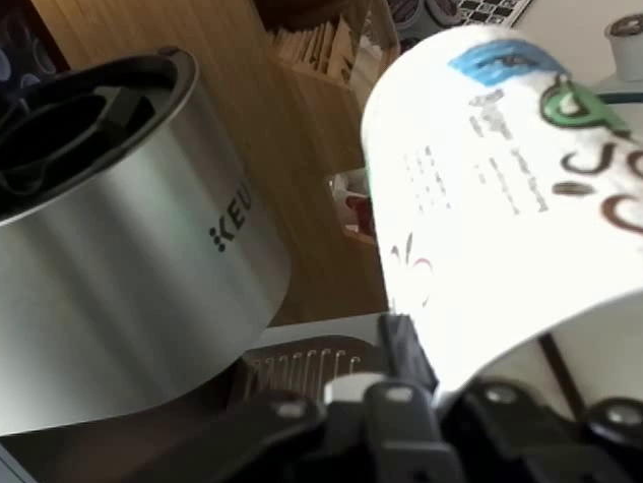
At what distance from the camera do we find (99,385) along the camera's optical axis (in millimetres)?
261

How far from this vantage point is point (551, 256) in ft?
0.428

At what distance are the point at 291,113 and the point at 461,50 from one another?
0.921 feet

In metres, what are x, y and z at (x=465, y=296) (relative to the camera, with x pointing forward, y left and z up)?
(0.139, -0.026, -0.010)

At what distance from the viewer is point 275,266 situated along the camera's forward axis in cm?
29.4

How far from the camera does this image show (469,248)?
14.4cm

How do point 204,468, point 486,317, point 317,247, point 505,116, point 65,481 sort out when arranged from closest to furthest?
point 204,468 < point 486,317 < point 505,116 < point 65,481 < point 317,247

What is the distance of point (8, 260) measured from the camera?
0.227 meters

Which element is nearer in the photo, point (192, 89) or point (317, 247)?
point (192, 89)

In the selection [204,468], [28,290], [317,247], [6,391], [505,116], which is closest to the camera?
[204,468]

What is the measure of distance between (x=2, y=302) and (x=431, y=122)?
0.491 feet

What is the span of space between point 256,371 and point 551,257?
398mm

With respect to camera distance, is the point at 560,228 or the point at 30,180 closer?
the point at 560,228

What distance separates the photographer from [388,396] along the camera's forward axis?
0.127m

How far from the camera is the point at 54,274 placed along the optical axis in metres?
0.233

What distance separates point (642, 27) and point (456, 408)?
64.2 centimetres

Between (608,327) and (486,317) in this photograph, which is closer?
(486,317)

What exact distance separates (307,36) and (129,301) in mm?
368

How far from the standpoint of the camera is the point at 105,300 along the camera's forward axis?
0.243 metres

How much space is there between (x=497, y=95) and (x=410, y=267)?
46 millimetres

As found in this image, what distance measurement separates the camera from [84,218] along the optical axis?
22.8 centimetres

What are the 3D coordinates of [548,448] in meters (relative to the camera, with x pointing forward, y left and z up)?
(0.106, -0.032, -0.029)

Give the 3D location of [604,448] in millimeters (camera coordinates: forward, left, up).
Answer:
(118, -44, -32)
